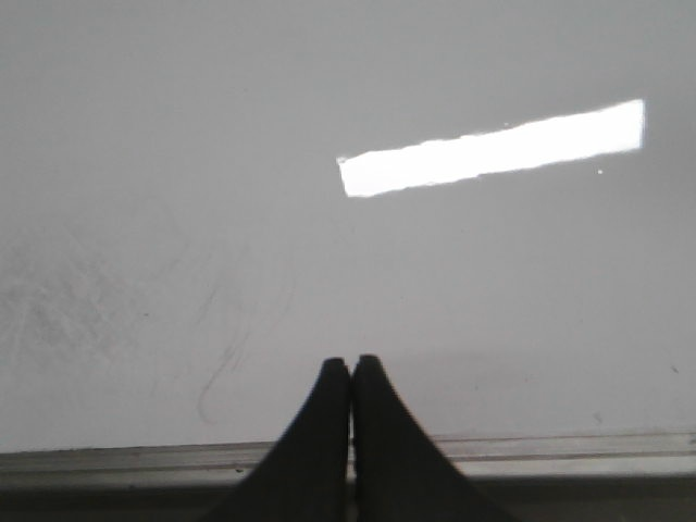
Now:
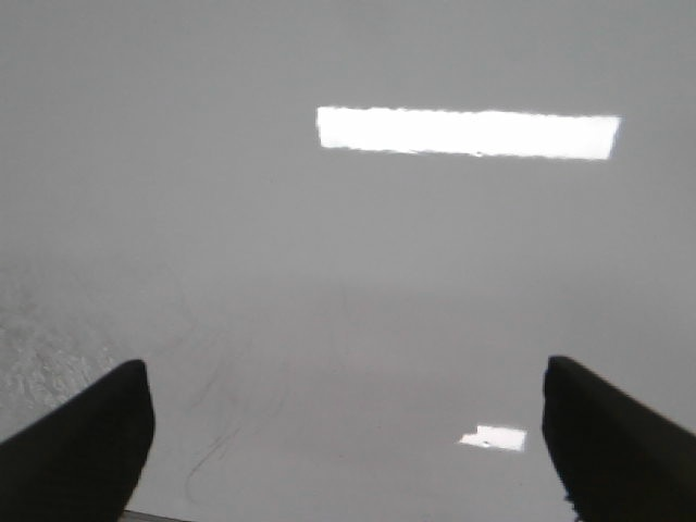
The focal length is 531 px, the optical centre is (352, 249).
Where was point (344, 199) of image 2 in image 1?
[320, 83]
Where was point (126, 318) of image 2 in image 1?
[117, 252]
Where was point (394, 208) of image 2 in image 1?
[374, 76]
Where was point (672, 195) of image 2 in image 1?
out of view
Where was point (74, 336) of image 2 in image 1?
[67, 282]
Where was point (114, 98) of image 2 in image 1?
[84, 56]
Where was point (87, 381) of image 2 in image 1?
[84, 323]
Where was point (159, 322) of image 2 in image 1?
[150, 248]
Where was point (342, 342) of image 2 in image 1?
[343, 219]
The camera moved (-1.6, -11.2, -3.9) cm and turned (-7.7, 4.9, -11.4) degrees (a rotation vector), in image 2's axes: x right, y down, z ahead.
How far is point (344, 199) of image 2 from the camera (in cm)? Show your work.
Match in image 1: (320, 83)
Lens distortion: small
With the camera's turn undone = (320, 83) rotated by (7.7, -4.9, 11.4) degrees = (314, -8)
Parallax in y = -8 − 199 = -207 px
Pixels from centre = -8 − 249 = -257 px
Depth = (focal length × move down − pixels from centre × move ahead) / parallax = (531 × (-11.2) − (-257) × (-3.9)) / (-207) = (-5947.2 − 1002.3) / (-207) = -6949.5 / (-207) = 33.6 cm
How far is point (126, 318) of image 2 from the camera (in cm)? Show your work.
Match in image 1: (117, 252)
Lens distortion: small
With the camera's turn undone = (117, 252) rotated by (7.7, -4.9, 11.4) degrees = (68, 125)
Parallax in y = 125 − 318 = -193 px
Pixels from centre = 125 − 249 = -124 px
Depth = (focal length × move down − pixels from centre × move ahead) / parallax = (531 × (-11.2) − (-124) × (-3.9)) / (-193) = (-5947.2 − 483.6) / (-193) = -6430.8 / (-193) = 33.3 cm
